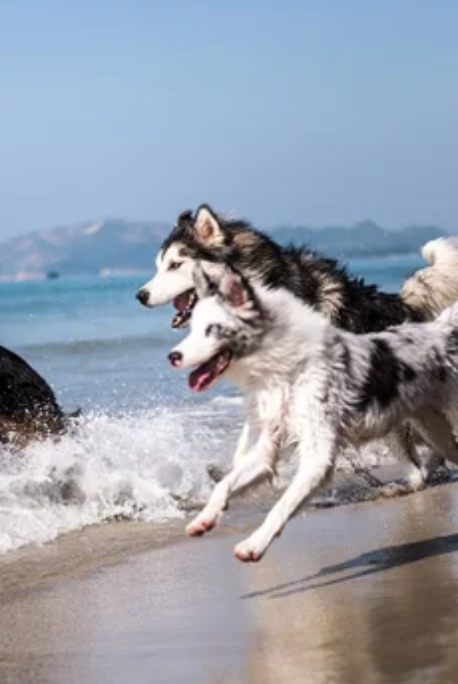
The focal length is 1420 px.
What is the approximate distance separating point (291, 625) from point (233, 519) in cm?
288

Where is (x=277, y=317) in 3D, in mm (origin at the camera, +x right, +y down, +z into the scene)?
(218, -112, 6353)

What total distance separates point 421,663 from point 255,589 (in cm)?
170

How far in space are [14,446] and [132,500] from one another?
3.56ft

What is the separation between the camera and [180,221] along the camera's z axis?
8.85 m

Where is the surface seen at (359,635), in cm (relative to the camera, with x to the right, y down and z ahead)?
(47, 105, 513)

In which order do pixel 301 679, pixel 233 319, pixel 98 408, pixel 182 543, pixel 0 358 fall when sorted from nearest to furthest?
pixel 301 679 < pixel 233 319 < pixel 182 543 < pixel 0 358 < pixel 98 408

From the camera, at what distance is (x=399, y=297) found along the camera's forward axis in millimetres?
9664

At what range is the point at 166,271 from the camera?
8.67 metres

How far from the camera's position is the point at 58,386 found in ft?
59.8

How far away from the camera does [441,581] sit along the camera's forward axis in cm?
599

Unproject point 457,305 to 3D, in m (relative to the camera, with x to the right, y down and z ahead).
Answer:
(1.21, -0.20, 7.57)

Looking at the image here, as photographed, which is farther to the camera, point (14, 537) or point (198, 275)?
point (14, 537)

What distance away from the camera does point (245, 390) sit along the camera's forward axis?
6.50 m

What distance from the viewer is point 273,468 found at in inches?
253

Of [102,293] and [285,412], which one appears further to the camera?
[102,293]

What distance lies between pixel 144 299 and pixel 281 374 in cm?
242

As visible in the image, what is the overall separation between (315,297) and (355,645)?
4.22 meters

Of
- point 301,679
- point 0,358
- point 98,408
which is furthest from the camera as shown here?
point 98,408

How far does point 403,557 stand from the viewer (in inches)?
264

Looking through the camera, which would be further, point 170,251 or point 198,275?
point 170,251

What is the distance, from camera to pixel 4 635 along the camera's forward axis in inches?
223

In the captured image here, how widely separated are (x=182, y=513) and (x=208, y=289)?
2653mm
